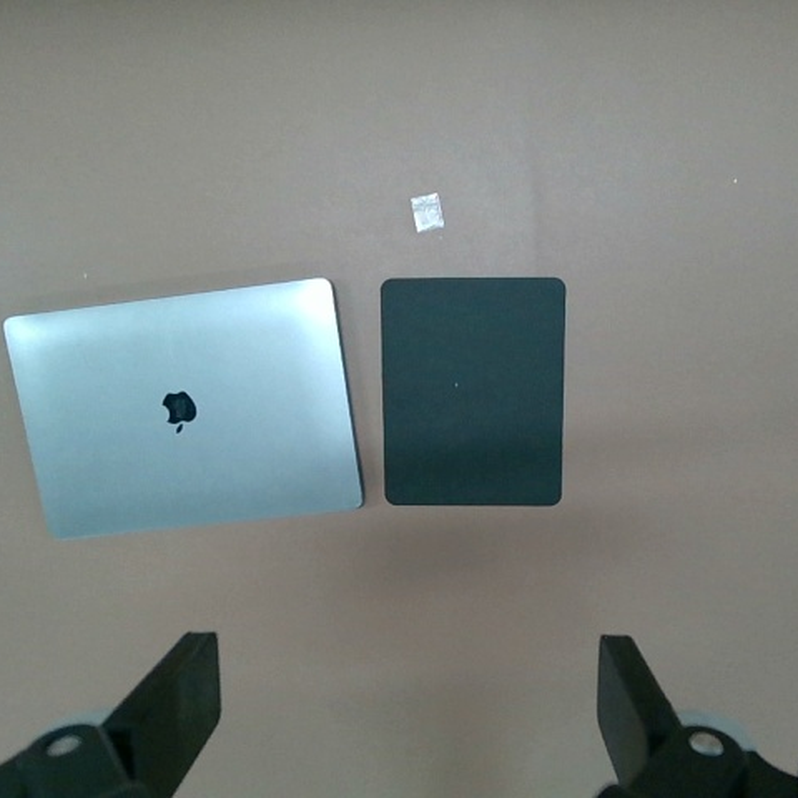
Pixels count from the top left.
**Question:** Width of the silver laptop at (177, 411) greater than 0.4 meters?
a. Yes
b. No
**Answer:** b

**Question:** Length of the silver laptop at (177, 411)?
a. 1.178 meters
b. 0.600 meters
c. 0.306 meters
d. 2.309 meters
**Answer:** c

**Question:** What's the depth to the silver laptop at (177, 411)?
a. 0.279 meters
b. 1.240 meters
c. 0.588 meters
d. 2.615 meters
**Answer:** c

